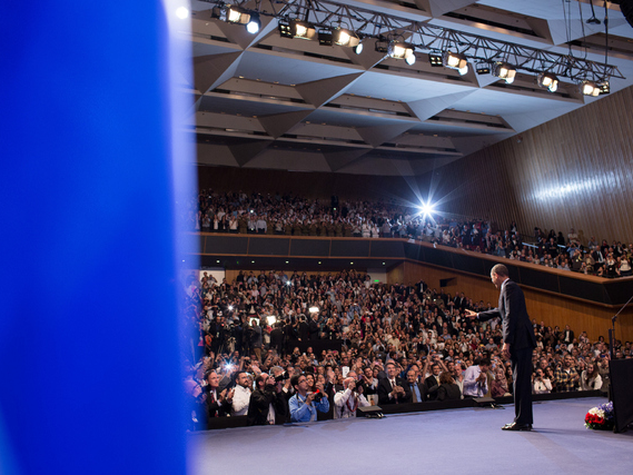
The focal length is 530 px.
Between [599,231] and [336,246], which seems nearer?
[599,231]

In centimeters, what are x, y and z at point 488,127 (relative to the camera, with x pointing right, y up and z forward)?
(648, 414, 1980)

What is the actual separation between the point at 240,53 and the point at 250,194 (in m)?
11.2

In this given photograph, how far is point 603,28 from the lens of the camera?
12.0 metres

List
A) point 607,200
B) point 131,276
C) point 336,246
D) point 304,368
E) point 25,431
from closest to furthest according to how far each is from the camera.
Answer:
point 25,431
point 131,276
point 304,368
point 607,200
point 336,246

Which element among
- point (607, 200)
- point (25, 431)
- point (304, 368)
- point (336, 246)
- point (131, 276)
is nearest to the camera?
point (25, 431)

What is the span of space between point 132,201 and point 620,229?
16.6 meters

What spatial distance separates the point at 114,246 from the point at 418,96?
15663mm

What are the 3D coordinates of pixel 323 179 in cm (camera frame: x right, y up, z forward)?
(33, 282, 2579)

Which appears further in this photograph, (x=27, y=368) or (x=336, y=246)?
(x=336, y=246)

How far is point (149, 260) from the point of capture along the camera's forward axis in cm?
345

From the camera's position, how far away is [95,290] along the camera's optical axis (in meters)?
3.10

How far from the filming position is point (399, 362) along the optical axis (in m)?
9.53

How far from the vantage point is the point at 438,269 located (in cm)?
2136

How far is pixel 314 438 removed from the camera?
4.20 m

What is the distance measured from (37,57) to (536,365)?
9521mm

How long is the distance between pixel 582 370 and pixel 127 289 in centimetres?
984

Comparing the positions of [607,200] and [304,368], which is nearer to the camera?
[304,368]

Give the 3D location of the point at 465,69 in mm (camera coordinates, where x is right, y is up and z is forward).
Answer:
(3311, 3730, 11713)

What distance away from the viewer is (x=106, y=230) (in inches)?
126

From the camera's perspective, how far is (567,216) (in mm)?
18117

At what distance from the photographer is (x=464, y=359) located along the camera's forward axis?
10764mm

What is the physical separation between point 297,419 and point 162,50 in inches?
148
